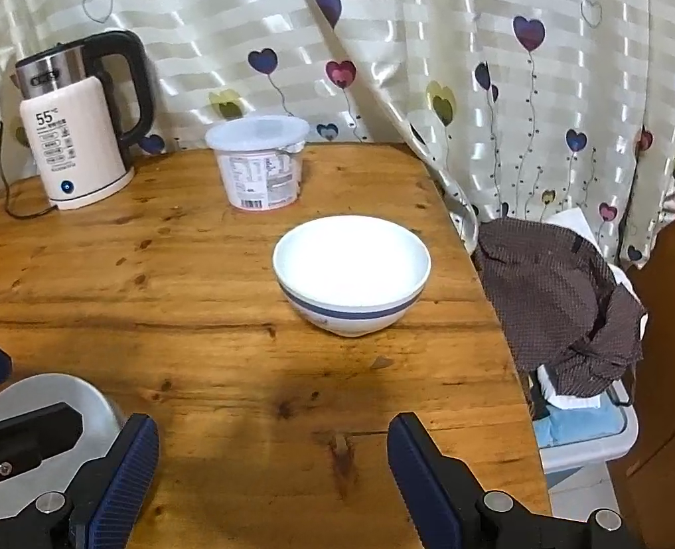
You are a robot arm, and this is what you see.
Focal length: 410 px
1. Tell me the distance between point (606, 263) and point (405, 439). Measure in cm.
68.5
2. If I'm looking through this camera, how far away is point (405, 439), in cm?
10.3
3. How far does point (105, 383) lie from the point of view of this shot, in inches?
10.5
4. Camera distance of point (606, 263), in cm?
60.7
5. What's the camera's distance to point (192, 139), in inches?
24.8
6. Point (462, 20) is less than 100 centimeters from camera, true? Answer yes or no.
yes
